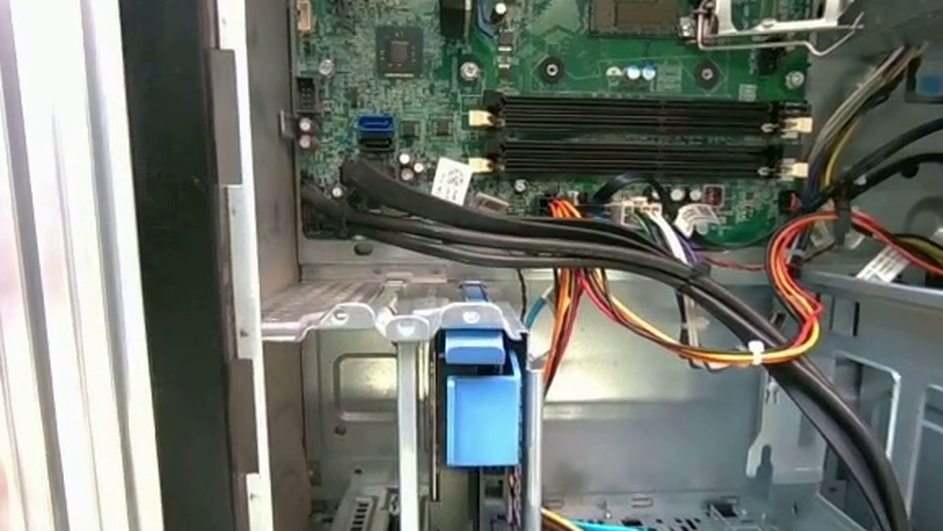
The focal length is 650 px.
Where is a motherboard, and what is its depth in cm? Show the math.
Pixel: (537, 61)
Edge pixels: (293, 31), (804, 104)
Size in the image = √((804 − 293)² + (104 − 31)²) = 516 px
Real size ≈ 24.3 cm
Distance = focal length × real size ÷ size in the image = 650 × 24.3 ÷ 516 = 30.6 cm
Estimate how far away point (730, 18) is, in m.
0.29
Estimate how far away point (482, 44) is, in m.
0.30
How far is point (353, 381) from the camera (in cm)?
33.9
